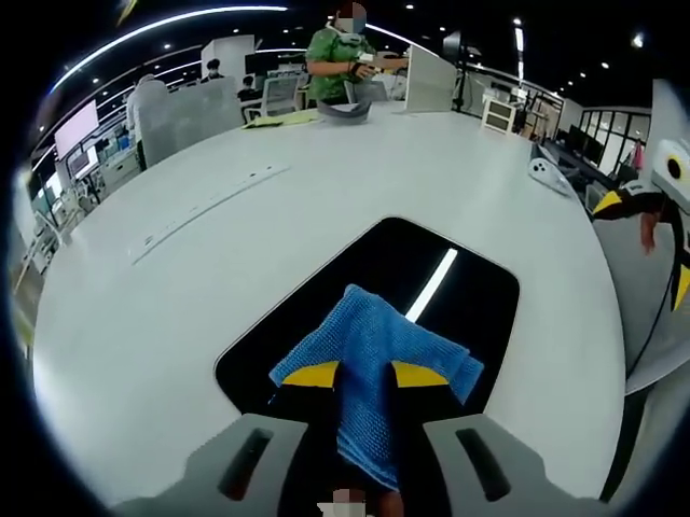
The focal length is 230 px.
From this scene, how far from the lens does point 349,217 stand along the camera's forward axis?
254 mm

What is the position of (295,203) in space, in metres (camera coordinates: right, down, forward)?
(-0.078, -0.077, 0.275)

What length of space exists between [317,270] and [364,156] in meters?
0.297

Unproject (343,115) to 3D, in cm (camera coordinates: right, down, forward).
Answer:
(-4.3, -45.5, 59.6)

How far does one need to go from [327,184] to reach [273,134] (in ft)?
1.358

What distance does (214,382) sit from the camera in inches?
4.76

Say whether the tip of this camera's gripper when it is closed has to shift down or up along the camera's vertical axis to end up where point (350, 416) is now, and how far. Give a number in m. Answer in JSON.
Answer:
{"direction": "down", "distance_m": 0.028}

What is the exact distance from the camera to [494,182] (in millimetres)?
365

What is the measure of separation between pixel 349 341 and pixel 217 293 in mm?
130

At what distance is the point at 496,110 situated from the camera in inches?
34.47

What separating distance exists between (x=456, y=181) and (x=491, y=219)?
0.359 feet

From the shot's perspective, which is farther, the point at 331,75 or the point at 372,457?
the point at 331,75

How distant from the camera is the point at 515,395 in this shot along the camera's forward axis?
0.382 feet

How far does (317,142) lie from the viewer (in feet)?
1.525

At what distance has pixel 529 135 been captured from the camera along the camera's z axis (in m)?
4.087

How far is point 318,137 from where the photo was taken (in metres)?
0.502

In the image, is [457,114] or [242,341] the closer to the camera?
[242,341]

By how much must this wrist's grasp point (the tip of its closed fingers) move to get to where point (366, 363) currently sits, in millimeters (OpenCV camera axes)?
(7, 5, -5)

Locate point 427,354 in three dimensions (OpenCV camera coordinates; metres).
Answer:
(0.042, 0.055, 0.126)

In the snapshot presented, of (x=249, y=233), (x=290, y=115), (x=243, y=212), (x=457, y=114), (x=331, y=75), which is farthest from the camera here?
(x=457, y=114)

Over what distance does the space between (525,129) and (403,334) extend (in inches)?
276.24

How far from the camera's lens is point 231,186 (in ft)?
1.040

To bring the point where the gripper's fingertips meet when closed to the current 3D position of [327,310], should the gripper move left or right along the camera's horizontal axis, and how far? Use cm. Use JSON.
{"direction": "left", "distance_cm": 1.9}

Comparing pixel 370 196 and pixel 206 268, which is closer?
pixel 206 268

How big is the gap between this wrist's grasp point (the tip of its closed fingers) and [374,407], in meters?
0.035

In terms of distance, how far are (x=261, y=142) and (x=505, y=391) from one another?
0.660 m

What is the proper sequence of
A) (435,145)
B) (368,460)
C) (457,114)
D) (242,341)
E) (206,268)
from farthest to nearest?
1. (457,114)
2. (435,145)
3. (206,268)
4. (242,341)
5. (368,460)
